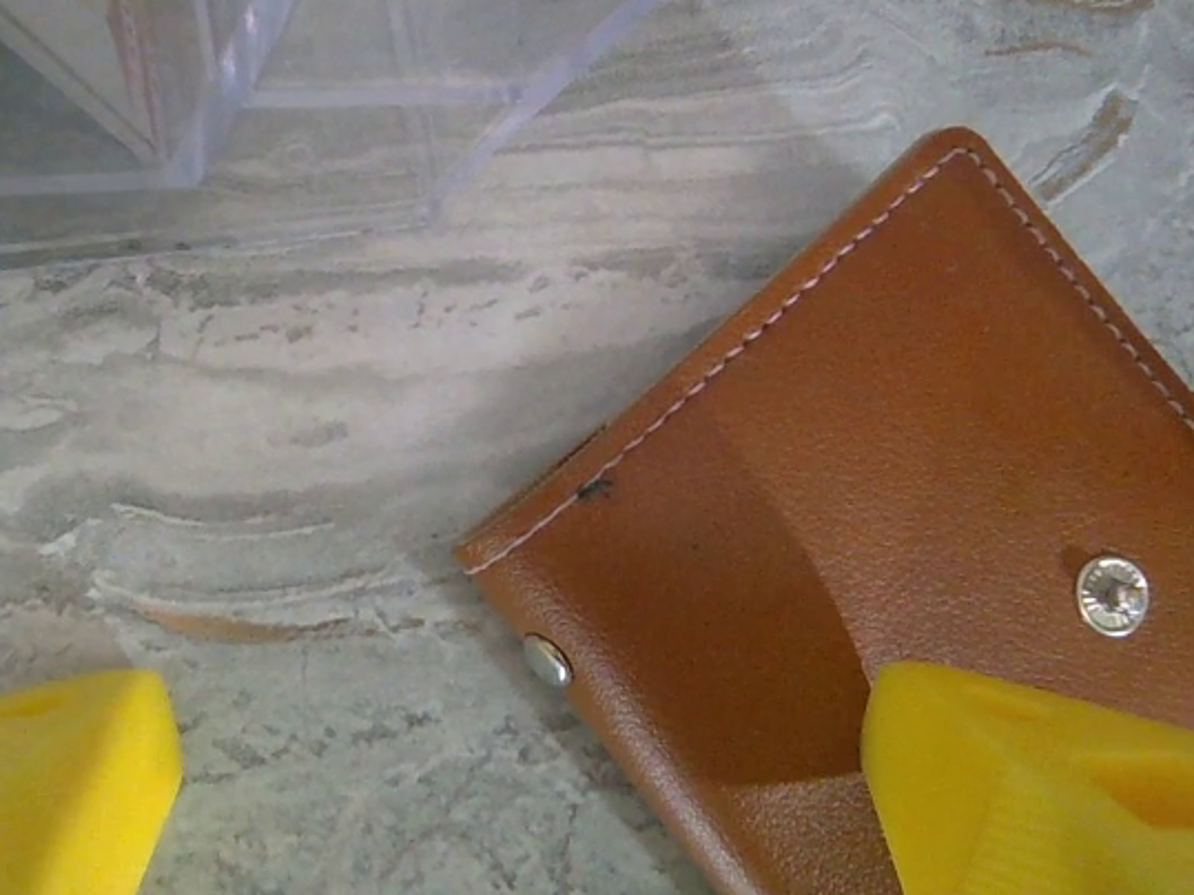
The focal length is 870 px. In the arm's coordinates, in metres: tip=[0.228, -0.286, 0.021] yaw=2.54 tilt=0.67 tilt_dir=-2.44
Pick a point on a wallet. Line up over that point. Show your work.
Wallet: pixel (891, 450)
Where the gripper would land: (498, 699)
Offset right in the picture ≈ 0.040 m
Offset up in the picture ≈ 0.028 m
Picture right, in the arm's axes = (cos(yaw), sin(yaw)) = (cos(2.54), sin(2.54)) = (-0.824, 0.566)
Picture up, in the arm's axes = (-sin(yaw), cos(yaw)) = (-0.566, -0.824)
Move = offset right * picture right + offset up * picture up = 0.040 * (-0.824, 0.566) + 0.028 * (-0.566, -0.824) = (-0.049, 0.000) m
Target = tip + move = (0.228, -0.286) + (-0.049, 0.000) = (0.179, -0.286) m
Length of the move = sqrt((-0.049)^2 + 0.000^2) = 0.049 m
Lined up before the move (within 0.02 m)? 0.049 >= 0.02, so no
